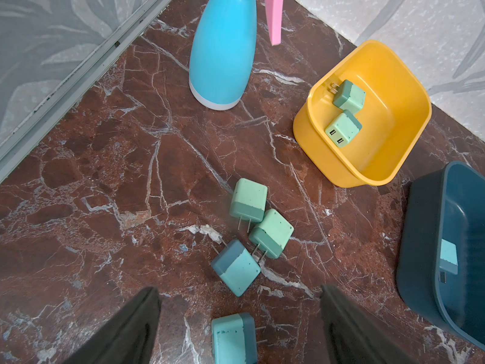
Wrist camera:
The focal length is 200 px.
Would the hand remain short of the teal plug at x=271, y=233 following a 10 cm forward move along its axis? Reply YES or NO. -> YES
How big is the sideways gap from the hand to the teal plug at x=271, y=233, and which way (centimeters)? Tell me briefly. -> Roughly 4 cm right for the teal plug at x=271, y=233.
Advance the TCP 8 cm along its approach direction: would it remain short of the sage green plug at x=249, y=197? Reply YES or NO. -> YES
